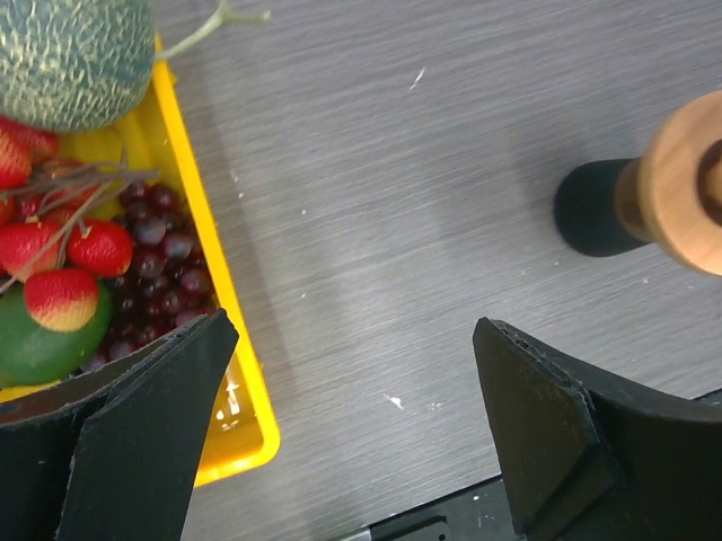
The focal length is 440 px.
(1) What's the lateral misalignment of the green melon @ (38, 355) relative to the jaws? Tell me briefly.
Solution: Roughly 20.2 cm to the left for the green melon @ (38, 355).
(2) How much more forward travel do the fingers need to be level with the green melon @ (38, 355)? Tell me briefly.
Solution: Something like 5.8 cm.
